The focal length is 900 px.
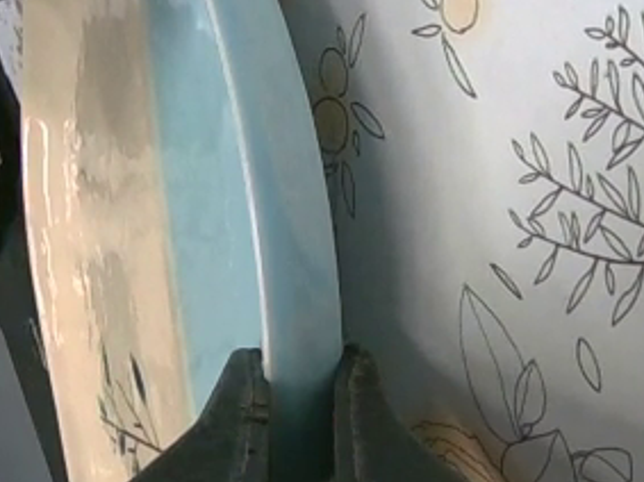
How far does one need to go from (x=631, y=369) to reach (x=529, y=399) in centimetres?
2.1

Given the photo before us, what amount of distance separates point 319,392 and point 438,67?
0.06 meters

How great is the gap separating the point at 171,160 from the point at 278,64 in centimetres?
7.9

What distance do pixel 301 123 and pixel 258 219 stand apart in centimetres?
1.7

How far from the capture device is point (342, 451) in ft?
0.33

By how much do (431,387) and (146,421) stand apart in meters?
0.10

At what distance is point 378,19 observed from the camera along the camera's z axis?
15.5cm

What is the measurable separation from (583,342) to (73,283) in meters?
0.20

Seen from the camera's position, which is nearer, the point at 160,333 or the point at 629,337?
the point at 629,337

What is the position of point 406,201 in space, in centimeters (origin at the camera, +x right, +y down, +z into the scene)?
(1.5, -0.7, 15.5)

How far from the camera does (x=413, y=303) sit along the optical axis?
0.16 meters

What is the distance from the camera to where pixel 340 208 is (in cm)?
17.3

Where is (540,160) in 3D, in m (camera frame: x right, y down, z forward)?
(0.031, -0.012, 0.128)

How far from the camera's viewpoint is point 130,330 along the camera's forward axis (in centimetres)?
24.4

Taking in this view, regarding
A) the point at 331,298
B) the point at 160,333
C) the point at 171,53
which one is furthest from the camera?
the point at 160,333

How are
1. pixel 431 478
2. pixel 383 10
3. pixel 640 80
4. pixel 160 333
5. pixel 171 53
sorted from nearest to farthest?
pixel 431 478 < pixel 640 80 < pixel 383 10 < pixel 171 53 < pixel 160 333

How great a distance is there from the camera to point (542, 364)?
5.23 inches

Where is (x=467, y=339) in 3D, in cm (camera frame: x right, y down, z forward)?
(2.4, 1.6, 14.7)

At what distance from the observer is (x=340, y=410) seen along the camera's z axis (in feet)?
0.37

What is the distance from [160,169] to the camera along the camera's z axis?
0.22 meters

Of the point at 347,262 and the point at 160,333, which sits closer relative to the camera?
the point at 347,262

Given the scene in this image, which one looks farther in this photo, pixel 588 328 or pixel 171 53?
pixel 171 53

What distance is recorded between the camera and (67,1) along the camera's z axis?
0.815 feet
